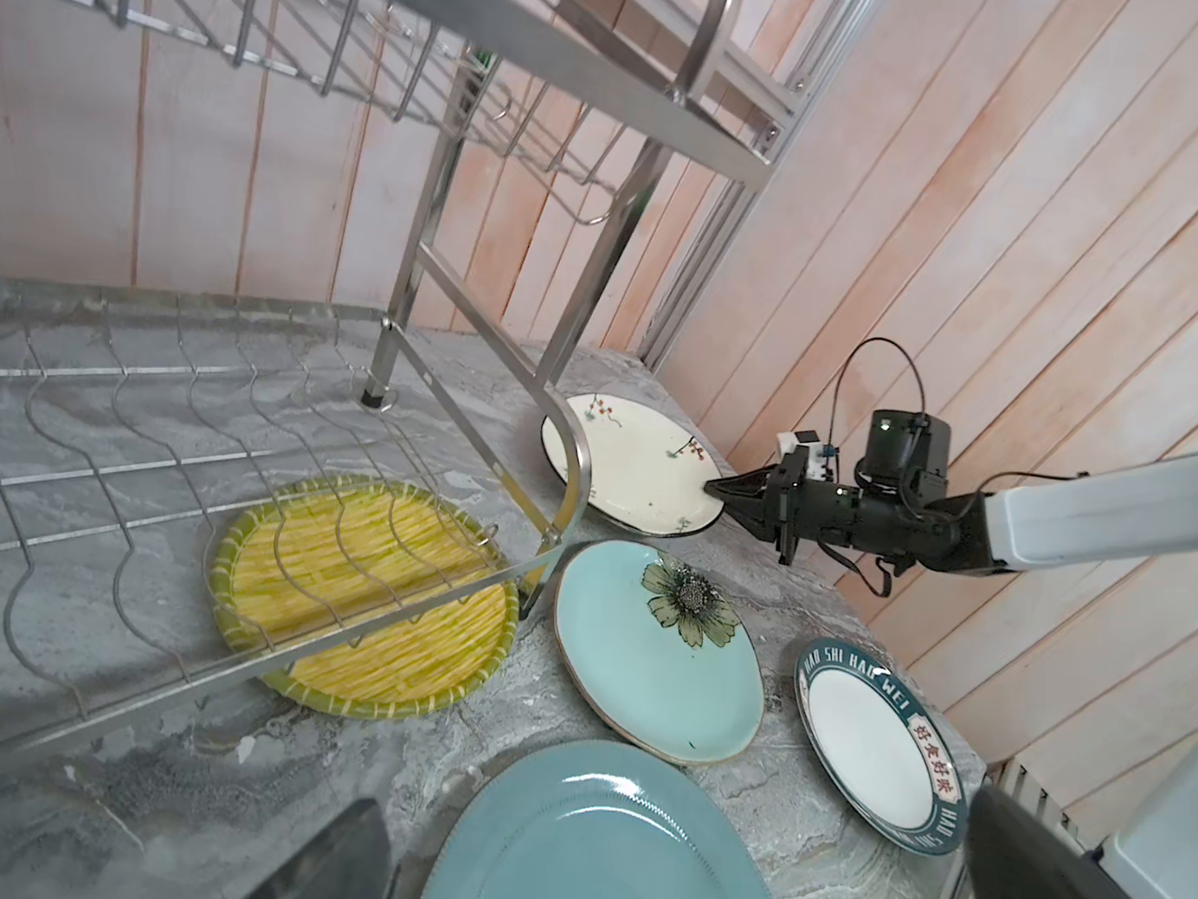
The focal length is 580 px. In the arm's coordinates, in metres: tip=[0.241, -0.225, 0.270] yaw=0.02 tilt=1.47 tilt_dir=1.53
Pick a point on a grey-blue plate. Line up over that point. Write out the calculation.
Grey-blue plate: pixel (589, 883)
Spot straight below the gripper: below the image
Error right in the image ≈ 0.090 m
Error up in the image ≈ 0.112 m
Image right, in the arm's axes = (cos(yaw), sin(yaw)) = (cos(0.02), sin(0.02)) = (1.000, 0.020)
Image up, in the arm's axes = (-sin(yaw), cos(yaw)) = (-0.020, 1.000)
Move = error right · image right + error up · image up = 0.090 · (1.000, 0.020) + 0.112 · (-0.020, 1.000) = (0.088, 0.114) m
Target = tip + move = (0.241, -0.225) + (0.088, 0.114) = (0.329, -0.111) m
Distance to move = √(0.088² + 0.114²) = 0.144 m
Lined up already (within 0.02 m)? 0.144 ≥ 0.02, so no
